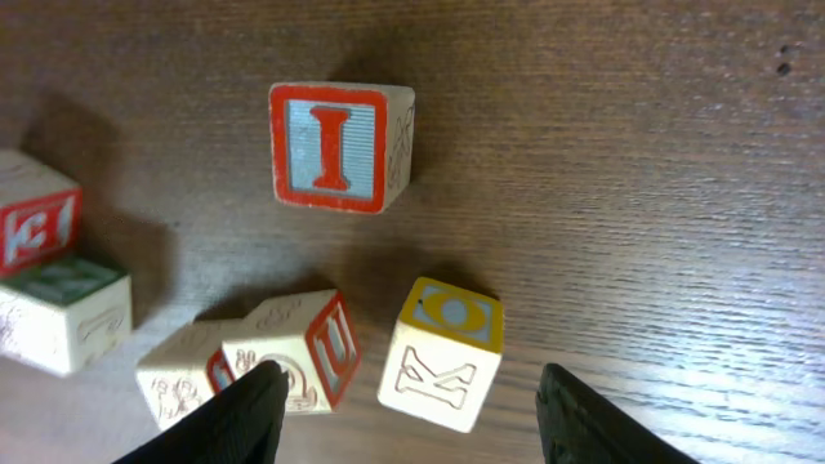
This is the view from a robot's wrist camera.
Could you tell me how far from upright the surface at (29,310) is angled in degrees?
87 degrees
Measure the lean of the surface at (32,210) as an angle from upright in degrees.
1 degree
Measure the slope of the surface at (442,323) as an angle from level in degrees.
90 degrees
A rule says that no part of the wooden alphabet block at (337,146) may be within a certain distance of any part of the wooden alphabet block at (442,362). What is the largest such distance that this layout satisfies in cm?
3.0 cm
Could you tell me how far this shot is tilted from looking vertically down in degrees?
23 degrees
